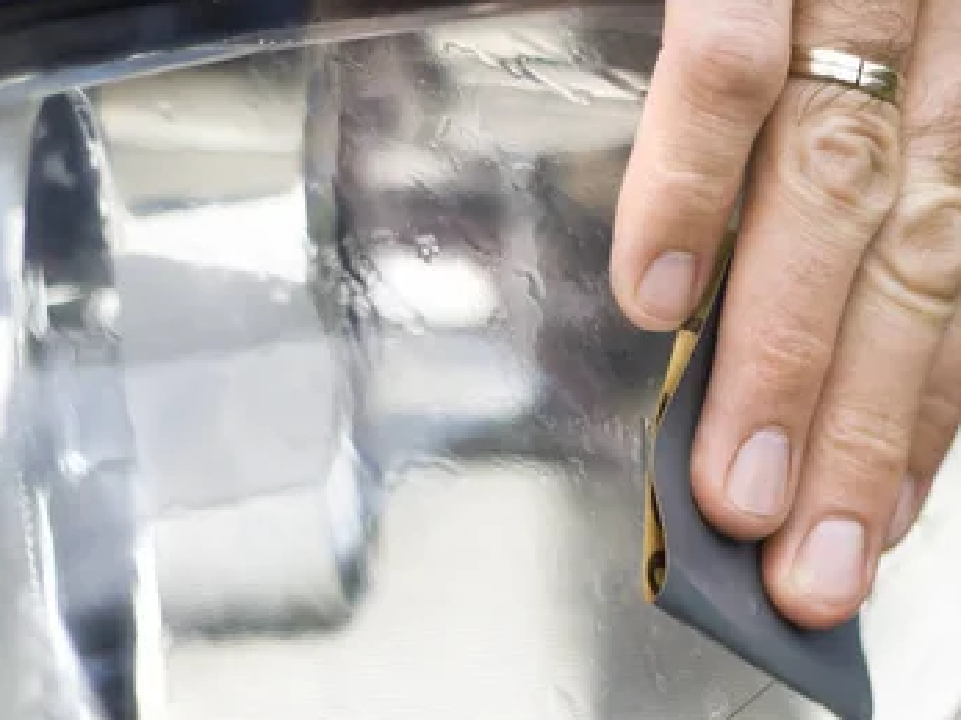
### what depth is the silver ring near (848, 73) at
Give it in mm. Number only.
412

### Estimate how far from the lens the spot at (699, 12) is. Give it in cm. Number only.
39.6

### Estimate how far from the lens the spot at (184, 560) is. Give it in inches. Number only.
14.8

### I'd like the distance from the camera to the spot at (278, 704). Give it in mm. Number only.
372

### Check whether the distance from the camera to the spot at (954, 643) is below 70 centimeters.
Yes

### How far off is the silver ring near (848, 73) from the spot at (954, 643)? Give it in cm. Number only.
10.8

